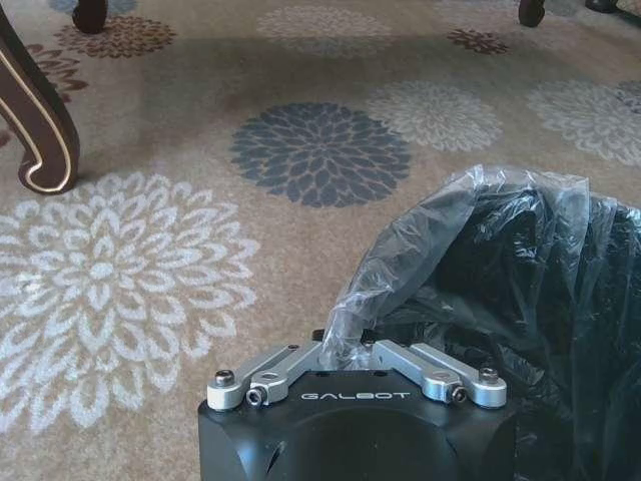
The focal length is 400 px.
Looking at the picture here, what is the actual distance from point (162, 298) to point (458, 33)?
135.0cm

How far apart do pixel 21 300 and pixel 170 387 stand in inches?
9.86

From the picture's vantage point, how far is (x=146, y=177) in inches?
28.16

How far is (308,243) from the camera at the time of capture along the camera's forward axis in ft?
2.118

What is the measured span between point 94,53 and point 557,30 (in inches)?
62.90

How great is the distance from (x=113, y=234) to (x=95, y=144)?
0.260 metres

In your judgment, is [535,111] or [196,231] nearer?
[196,231]

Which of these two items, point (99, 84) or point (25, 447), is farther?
point (99, 84)

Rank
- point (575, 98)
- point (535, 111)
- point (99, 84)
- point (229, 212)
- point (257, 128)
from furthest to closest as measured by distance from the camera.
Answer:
1. point (575, 98)
2. point (535, 111)
3. point (99, 84)
4. point (257, 128)
5. point (229, 212)

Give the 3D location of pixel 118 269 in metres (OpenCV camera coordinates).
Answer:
(-0.298, 0.033, 0.576)

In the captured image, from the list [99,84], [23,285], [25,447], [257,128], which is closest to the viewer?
[25,447]

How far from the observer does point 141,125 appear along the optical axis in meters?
0.822

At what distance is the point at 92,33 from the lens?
43.19 inches

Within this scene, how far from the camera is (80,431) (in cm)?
42.8

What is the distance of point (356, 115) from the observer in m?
0.929

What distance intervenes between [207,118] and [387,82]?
496 mm

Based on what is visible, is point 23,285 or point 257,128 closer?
point 23,285

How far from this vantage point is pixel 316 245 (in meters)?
0.645

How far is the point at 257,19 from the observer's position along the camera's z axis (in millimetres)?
1284

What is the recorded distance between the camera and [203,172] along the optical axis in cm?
73.9

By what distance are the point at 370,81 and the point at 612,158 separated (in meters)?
0.614

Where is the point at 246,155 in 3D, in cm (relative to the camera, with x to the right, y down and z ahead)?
(-15.0, -18.0, 78.5)

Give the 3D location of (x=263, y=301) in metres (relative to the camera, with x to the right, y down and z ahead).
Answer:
(-0.083, 0.078, 0.563)
